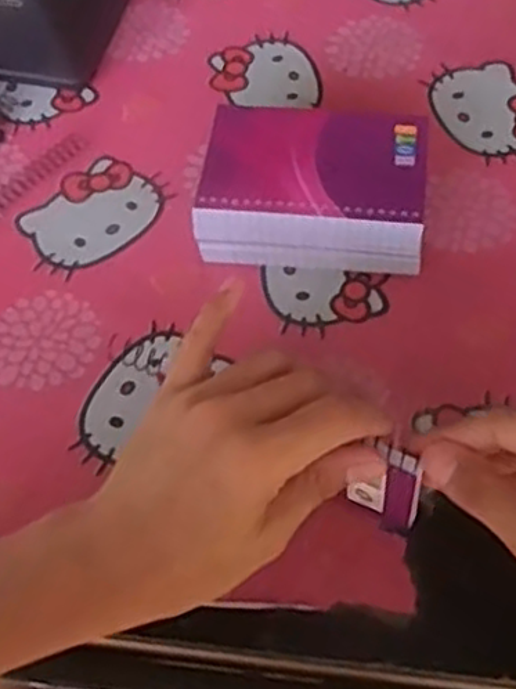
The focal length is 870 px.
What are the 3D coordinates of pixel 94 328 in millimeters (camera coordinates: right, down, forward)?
(-95, -11, 524)

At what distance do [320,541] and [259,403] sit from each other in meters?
0.119

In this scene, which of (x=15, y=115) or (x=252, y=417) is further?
(x=15, y=115)

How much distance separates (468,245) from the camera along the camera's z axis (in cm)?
52.2

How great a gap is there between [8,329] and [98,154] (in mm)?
137

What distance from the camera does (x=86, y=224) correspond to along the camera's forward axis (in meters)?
0.558

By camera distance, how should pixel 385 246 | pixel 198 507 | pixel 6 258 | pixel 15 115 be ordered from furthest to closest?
pixel 15 115 > pixel 6 258 > pixel 385 246 > pixel 198 507

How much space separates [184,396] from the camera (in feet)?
1.234

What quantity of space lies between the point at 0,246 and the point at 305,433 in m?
0.285

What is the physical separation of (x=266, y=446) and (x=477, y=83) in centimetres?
35.0

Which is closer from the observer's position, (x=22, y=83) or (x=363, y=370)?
(x=363, y=370)

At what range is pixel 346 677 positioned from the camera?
43.2cm

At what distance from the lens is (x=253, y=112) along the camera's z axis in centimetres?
52.3

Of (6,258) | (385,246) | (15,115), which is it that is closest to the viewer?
(385,246)

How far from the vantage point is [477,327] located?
0.498m

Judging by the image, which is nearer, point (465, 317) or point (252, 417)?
point (252, 417)

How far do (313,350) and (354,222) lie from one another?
0.255 ft

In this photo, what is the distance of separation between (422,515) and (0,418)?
0.776ft

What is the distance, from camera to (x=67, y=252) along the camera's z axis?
548mm

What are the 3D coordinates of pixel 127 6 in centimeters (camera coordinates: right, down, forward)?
(-9.9, -25.7, 64.4)

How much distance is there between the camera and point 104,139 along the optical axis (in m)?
0.590

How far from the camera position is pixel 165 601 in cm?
35.9

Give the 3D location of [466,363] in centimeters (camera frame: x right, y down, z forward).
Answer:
(11.8, 1.0, 48.7)
